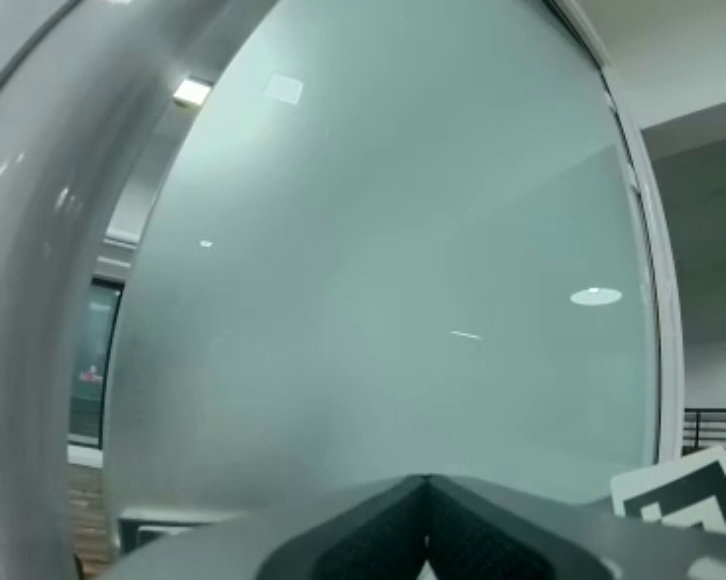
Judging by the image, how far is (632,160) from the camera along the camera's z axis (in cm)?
59.2

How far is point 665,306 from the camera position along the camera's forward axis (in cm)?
45.7

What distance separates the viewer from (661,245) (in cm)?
50.5

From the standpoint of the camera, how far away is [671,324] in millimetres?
445

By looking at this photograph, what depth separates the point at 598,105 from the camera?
1.984 ft

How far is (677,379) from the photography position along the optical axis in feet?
1.339

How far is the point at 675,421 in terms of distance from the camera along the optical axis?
0.380 metres

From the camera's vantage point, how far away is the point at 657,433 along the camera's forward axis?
1.233 feet
